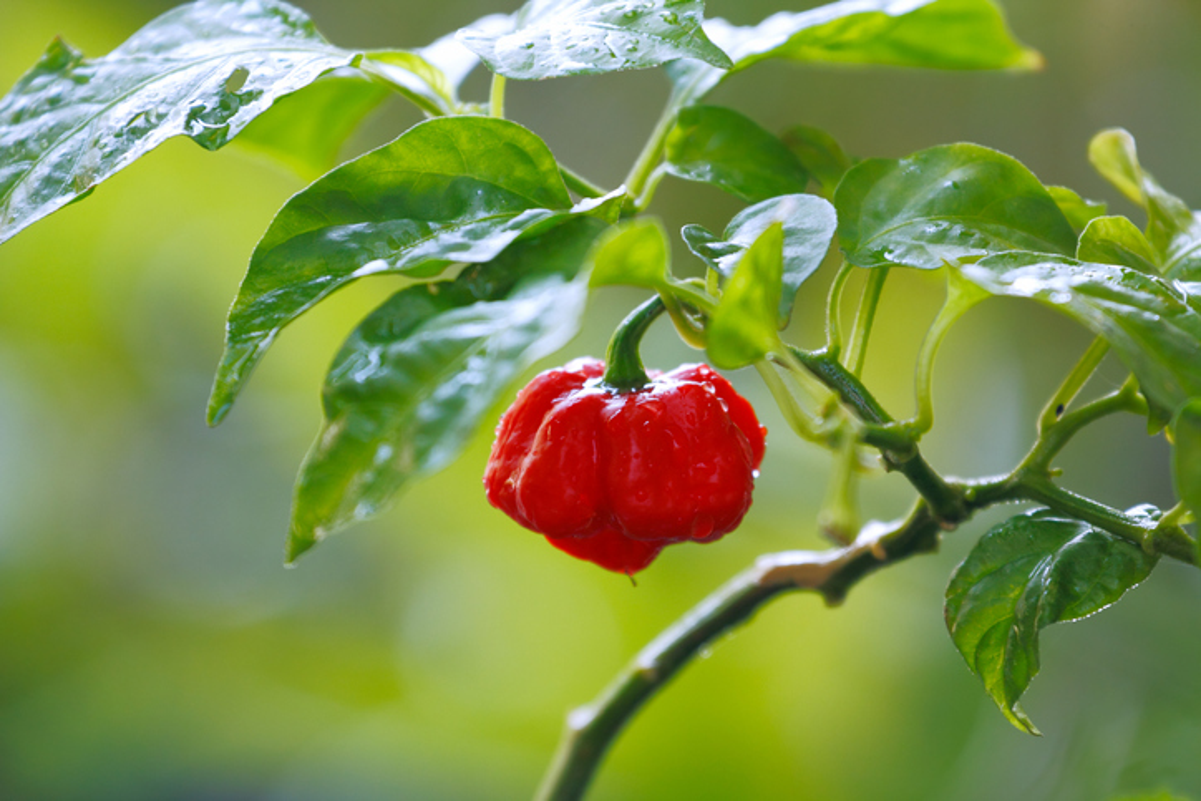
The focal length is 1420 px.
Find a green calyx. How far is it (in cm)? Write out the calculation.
Position in the image: (629, 349)
Endpoints: (616, 390), (656, 296)
Apparent span = sqrt((656 - 616)**2 + (390 - 296)**2) = 102 px
Actual span ~ 1.7 cm
Depth = focal length * actual span / apparent span = 1420 * 1.7 / 102 = 23.7 cm
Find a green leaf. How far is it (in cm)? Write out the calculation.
Position in the image: (392, 226)
Endpoints: (226, 325), (541, 143)
Apparent span = sqrt((541 - 226)**2 + (325 - 143)**2) = 364 px
Actual span ~ 5.0 cm
Depth = focal length * actual span / apparent span = 1420 * 5.0 / 364 = 19.5 cm
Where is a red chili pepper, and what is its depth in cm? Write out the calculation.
Position in the image: (624, 461)
Endpoints: (488, 468), (760, 455)
Apparent span = sqrt((760 - 488)**2 + (468 - 455)**2) = 272 px
Actual span ~ 4.3 cm
Depth = focal length * actual span / apparent span = 1420 * 4.3 / 272 = 22.4 cm
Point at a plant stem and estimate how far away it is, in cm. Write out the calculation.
Position in the image: (886, 436)
Endpoints: (798, 349), (962, 519)
Apparent span = sqrt((962 - 798)**2 + (519 - 349)**2) = 236 px
Actual span ~ 3.4 cm
Depth = focal length * actual span / apparent span = 1420 * 3.4 / 236 = 20.5 cm
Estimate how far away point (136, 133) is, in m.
0.201
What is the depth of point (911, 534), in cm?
23.5
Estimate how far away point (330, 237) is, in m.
0.191
